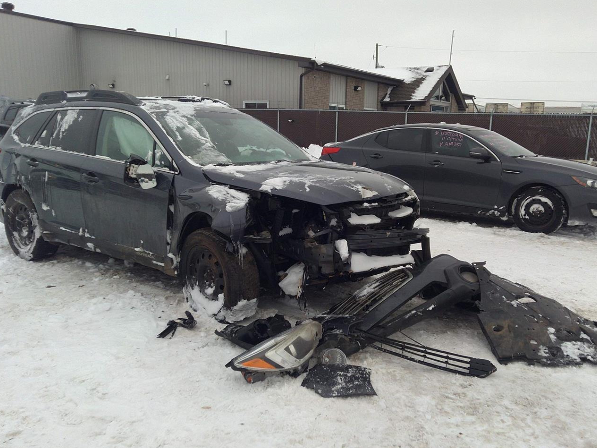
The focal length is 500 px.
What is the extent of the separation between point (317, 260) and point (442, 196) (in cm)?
497

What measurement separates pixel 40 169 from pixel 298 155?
277 centimetres

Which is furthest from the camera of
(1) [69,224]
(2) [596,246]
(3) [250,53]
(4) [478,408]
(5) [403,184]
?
(3) [250,53]

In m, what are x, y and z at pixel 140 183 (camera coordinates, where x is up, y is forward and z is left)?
(0.33, 4.30, 1.32)

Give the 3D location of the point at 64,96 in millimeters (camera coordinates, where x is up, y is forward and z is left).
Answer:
(1389, 5691, 2549)

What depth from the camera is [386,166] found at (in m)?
8.68

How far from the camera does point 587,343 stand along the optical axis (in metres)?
3.40

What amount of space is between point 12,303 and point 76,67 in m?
26.2

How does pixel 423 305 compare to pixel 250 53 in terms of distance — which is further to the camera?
pixel 250 53

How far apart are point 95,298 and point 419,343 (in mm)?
2939

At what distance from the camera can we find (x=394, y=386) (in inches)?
122

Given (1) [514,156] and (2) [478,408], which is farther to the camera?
(1) [514,156]

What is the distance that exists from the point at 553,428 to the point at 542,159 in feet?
19.4

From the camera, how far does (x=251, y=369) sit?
10.1ft

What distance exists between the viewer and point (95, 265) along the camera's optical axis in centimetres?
568

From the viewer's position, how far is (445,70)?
2931 centimetres

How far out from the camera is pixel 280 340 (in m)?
3.23

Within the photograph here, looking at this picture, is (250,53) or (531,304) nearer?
(531,304)

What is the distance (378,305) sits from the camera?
3695mm

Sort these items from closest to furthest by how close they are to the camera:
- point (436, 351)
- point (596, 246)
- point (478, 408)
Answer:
point (478, 408), point (436, 351), point (596, 246)

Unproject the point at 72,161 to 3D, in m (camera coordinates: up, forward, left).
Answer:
(0.62, 5.15, 2.25)

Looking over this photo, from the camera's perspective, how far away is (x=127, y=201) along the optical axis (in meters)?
4.59

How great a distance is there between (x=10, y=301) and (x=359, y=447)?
361 cm
